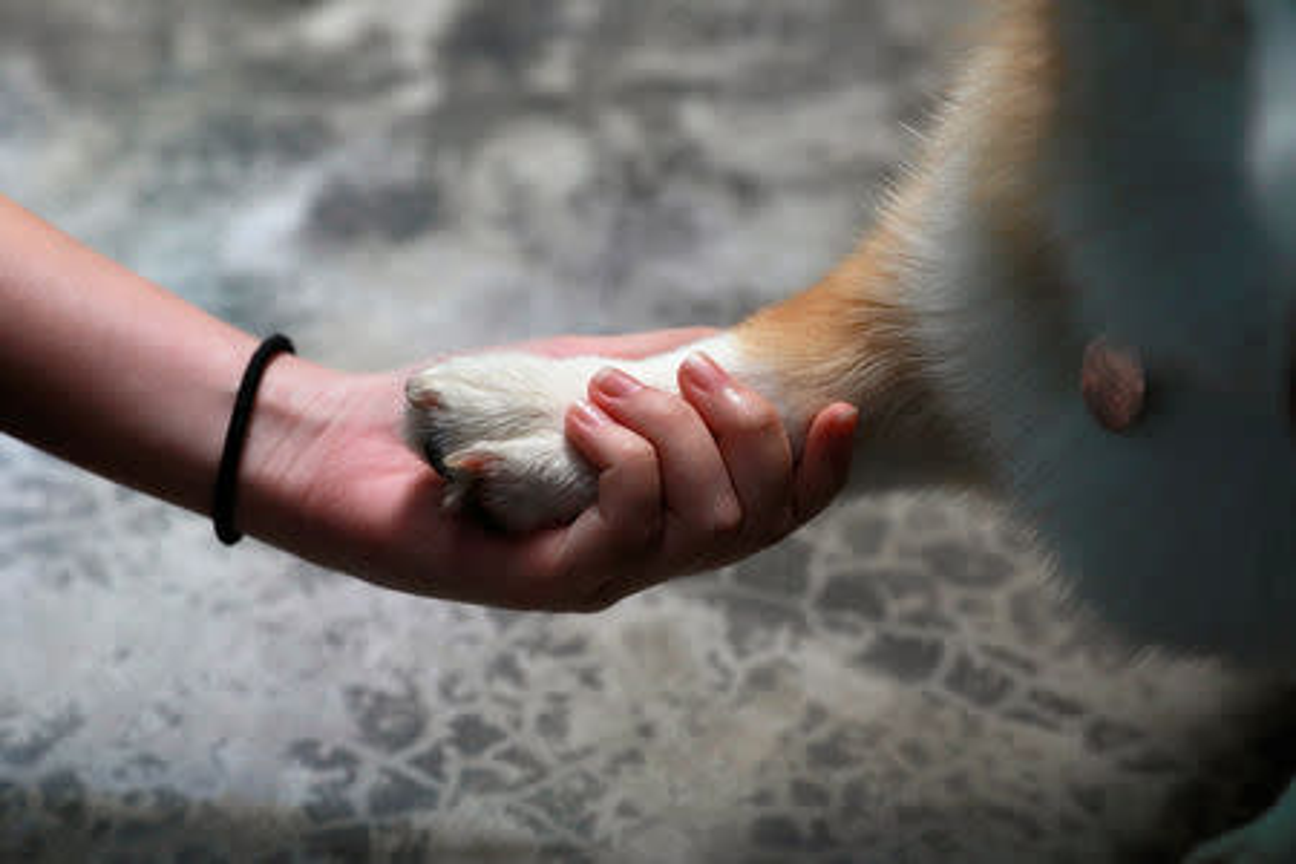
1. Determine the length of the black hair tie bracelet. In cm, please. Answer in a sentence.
The true length of the black hair tie bracelet, not its pixel size, is 5.7 centimetres.
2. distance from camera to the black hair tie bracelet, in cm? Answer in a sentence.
Seen from the camera, the black hair tie bracelet lies at a depth of 59.9 centimetres.
